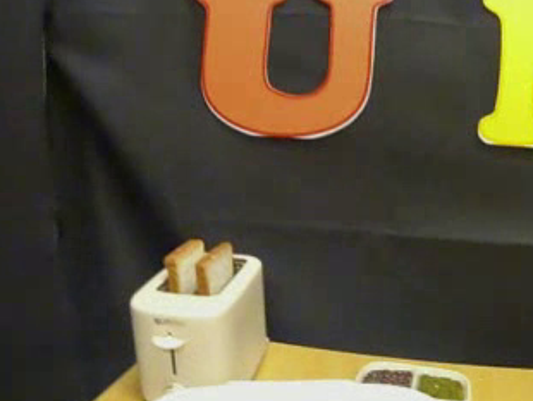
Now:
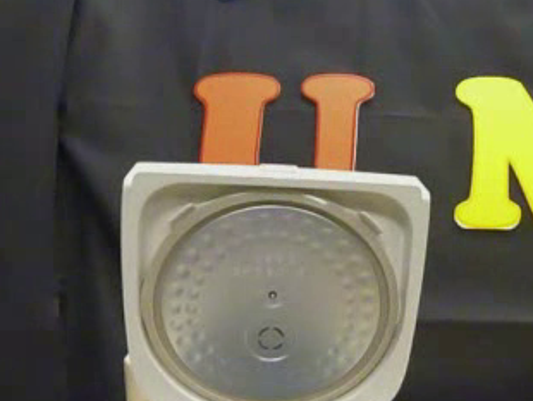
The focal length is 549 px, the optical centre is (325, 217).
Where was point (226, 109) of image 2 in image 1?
[229, 11]
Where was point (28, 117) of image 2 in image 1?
[12, 36]
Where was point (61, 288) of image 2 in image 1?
[58, 213]
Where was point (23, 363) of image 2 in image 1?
[24, 297]
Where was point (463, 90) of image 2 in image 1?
out of view
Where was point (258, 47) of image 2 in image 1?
out of view
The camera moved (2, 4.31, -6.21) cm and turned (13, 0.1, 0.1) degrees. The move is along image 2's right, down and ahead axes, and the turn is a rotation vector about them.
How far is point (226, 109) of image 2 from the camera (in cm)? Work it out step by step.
Same point in image 1: (229, 11)
Lens distortion: too large to triangulate
Depth by eye ≈ 91.9 cm
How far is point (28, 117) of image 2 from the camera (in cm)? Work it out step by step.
Same point in image 1: (12, 36)
Lens distortion: too large to triangulate
Depth by eye ≈ 83.5 cm
